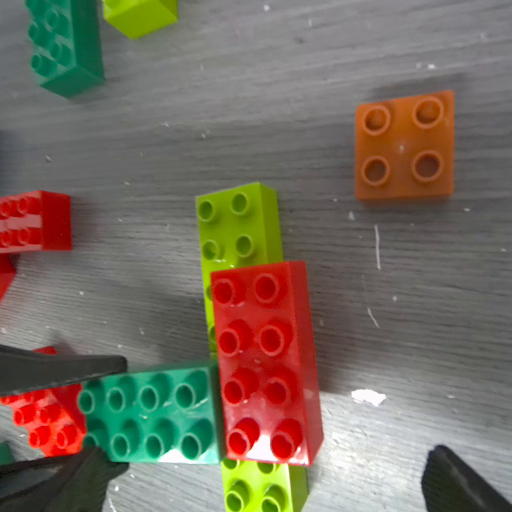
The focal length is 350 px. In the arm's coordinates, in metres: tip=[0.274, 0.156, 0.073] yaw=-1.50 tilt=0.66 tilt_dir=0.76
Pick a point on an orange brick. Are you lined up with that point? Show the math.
Orange brick: at (403, 128)
Spot straight below the gripper: (305, 427)
Gap right in the image ≈ 0.029 m
Gap up in the image ≈ 0.093 m
Image right, in the arm's axes = (cos(yaw), sin(yaw)) = (cos(-1.50), sin(-1.50)) = (0.071, -0.997)
Image up, in the arm's axes = (-sin(yaw), cos(yaw)) = (0.997, 0.071)
Move = gap right × image right + gap up × image up = 0.029 × (0.071, -0.997) + 0.093 × (0.997, 0.071) = (0.095, -0.022) m
Goal = tip + move = (0.274, 0.156) + (0.095, -0.022) = (0.369, 0.134) m
Length of the move = √(0.095² + (-0.022)²) = 0.098 m
Lined up (within 0.02 m)? 0.098 ≥ 0.02, so no
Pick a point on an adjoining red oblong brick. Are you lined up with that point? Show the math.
Adjoining red oblong brick: at (263, 302)
Spot straight below the gripper: (305, 427)
Gap right in the image ≈ -0.014 m
Gap up in the image ≈ 0.037 m
Image right, in the arm's axes = (cos(yaw), sin(yaw)) = (cos(-1.50), sin(-1.50)) = (0.071, -0.997)
Image up, in the arm's axes = (-sin(yaw), cos(yaw)) = (0.997, 0.071)
Move = gap right × image right + gap up × image up = -0.014 × (0.071, -0.997) + 0.037 × (0.997, 0.071) = (0.036, 0.017) m
Goal = tip + move = (0.274, 0.156) + (0.036, 0.017) = (0.310, 0.173) m
Length of the move = √(0.036² + 0.017²) = 0.040 m
Lined up (within 0.02 m)? 0.040 ≥ 0.02, so no
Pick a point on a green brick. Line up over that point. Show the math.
Green brick: at (154, 414)
Spot straight below the gripper: (305, 427)
Gap right in the image ≈ -0.059 m
Gap up in the image ≈ -0.005 m (as if seen from straight overhead; perspective puts the point's pixel above the landing spot)
Image right, in the arm's axes = (cos(yaw), sin(yaw)) = (cos(-1.50), sin(-1.50)) = (0.071, -0.997)
Image up, in the arm's axes = (-sin(yaw), cos(yaw)) = (0.997, 0.071)
Move = gap right × image right + gap up × image up = -0.059 × (0.071, -0.997) + (-0.005) × (0.997, 0.071) = (-0.009, 0.058) m
Goal = tip + move = (0.274, 0.156) + (-0.009, 0.058) = (0.265, 0.214) m
Length of the move = √((-0.009)² + 0.058²) = 0.059 m
Already lined up (within 0.02 m)? 0.059 ≥ 0.02, so no
